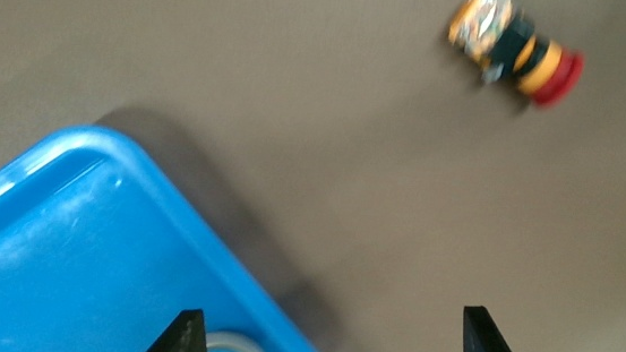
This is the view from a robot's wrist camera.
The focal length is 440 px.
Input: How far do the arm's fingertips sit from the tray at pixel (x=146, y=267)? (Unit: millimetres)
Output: 174
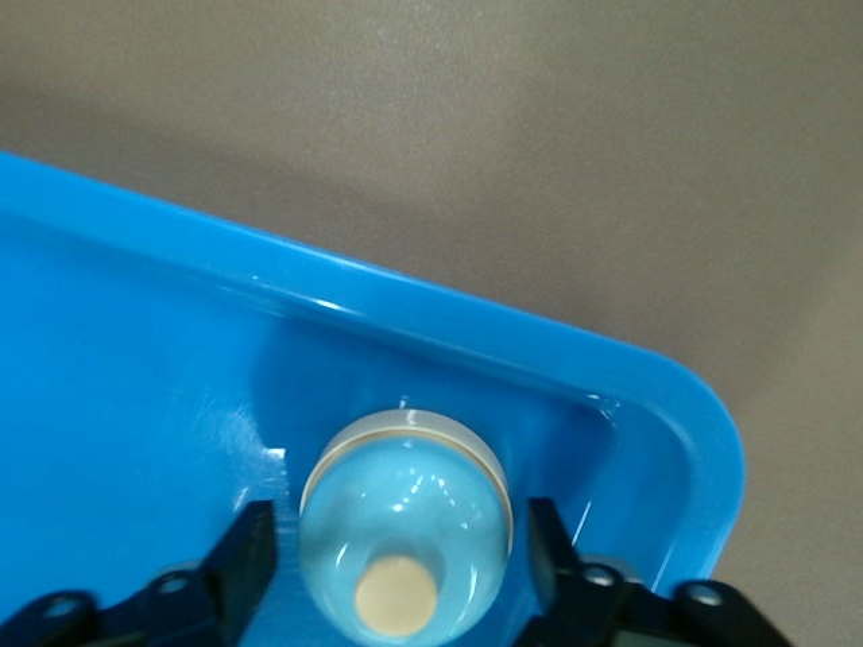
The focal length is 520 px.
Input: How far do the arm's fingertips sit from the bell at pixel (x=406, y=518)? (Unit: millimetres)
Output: 36
